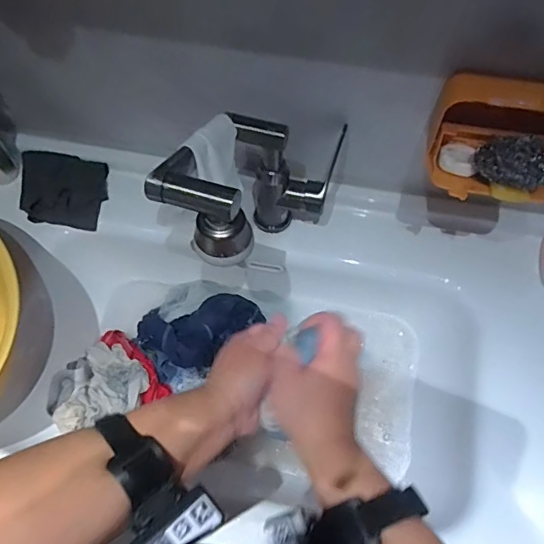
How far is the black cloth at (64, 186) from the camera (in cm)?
65.5
